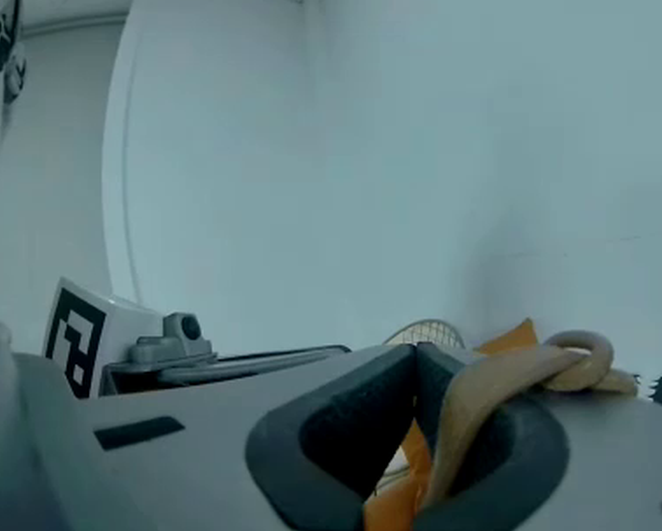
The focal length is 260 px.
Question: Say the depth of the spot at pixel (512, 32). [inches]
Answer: The spot at pixel (512, 32) sits about 16.5in away.

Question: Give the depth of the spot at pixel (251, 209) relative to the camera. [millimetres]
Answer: Somewhere near 1407mm.

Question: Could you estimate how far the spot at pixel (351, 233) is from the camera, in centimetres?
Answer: It's roughly 137.2cm from the lens.

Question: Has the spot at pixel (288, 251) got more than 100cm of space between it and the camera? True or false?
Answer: True.

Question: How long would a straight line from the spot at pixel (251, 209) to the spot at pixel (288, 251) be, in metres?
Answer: Estimated: 0.292m.

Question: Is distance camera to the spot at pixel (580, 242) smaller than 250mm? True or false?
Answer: False.

